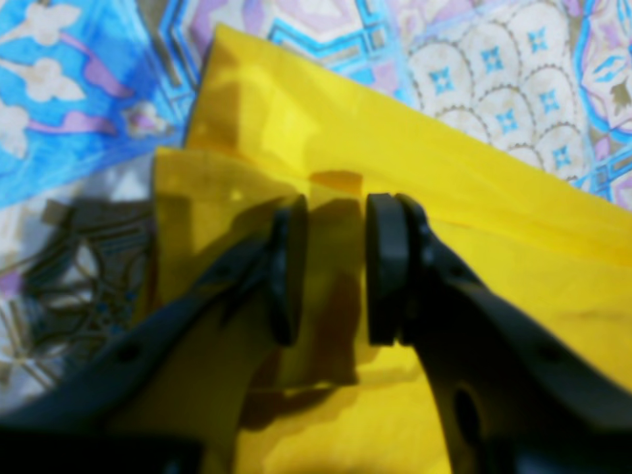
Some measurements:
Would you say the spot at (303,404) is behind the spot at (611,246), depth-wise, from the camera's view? no
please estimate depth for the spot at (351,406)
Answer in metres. Close to 0.135 m.
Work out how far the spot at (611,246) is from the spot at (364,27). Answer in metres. Looks like 0.153 m.
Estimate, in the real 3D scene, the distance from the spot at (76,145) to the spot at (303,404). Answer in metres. approx 0.112 m
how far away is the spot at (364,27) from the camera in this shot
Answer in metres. Somewhere near 0.133 m.
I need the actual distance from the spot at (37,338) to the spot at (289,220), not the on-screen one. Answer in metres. ~0.087 m
